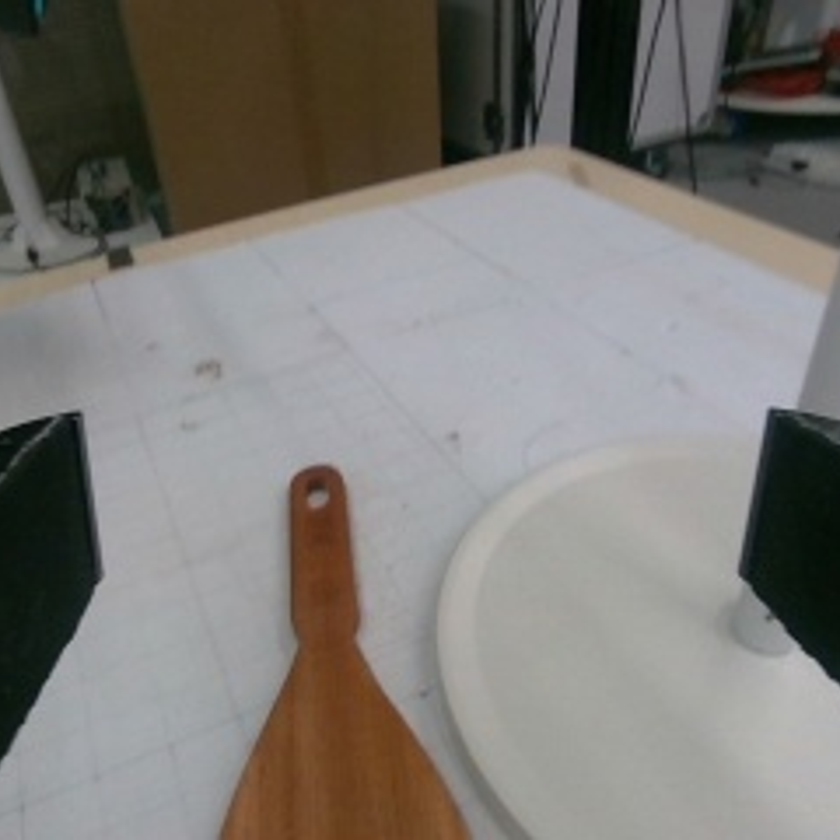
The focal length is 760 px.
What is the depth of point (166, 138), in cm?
182.5
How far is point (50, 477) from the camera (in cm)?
8.8
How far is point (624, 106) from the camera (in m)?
1.39
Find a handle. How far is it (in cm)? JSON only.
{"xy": [327, 607], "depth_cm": 27.7}
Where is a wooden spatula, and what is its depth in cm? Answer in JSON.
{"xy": [341, 778], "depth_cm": 22.5}
